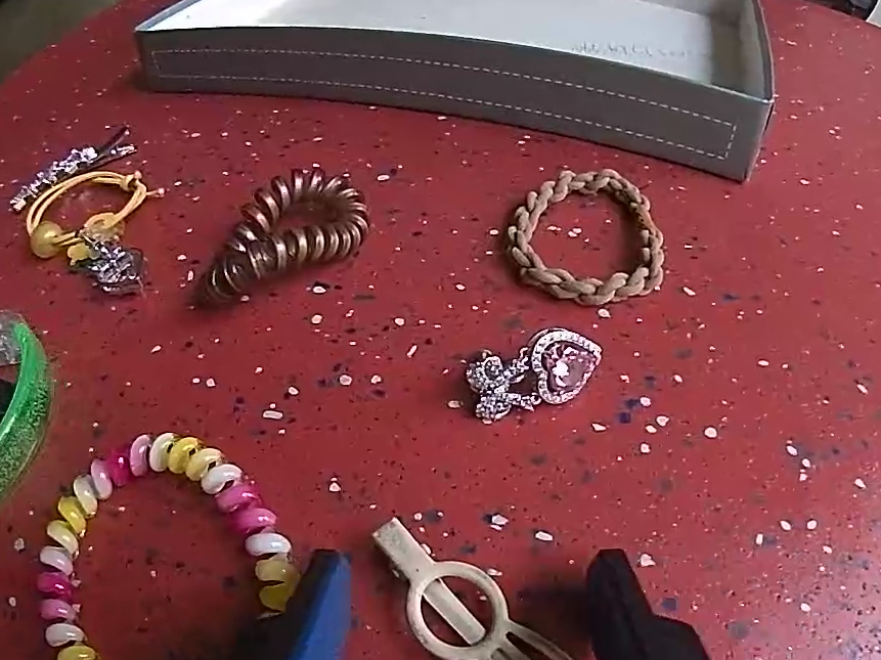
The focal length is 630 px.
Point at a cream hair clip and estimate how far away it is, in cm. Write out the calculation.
Position in the image: (483, 634)
Edges: (440, 659), (506, 600)
Size in the image = sqrt((506 - 440)^2 + (659 - 600)^2) = 89 px
Actual size: about 1.7 cm
Distance = focal length * actual size / size in the image = 630 * 1.7 / 89 = 12.0 cm
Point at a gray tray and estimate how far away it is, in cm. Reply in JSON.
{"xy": [442, 72], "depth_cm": 21.8}
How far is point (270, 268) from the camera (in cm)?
16.1
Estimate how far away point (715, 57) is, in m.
0.277
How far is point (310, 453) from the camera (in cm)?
14.7
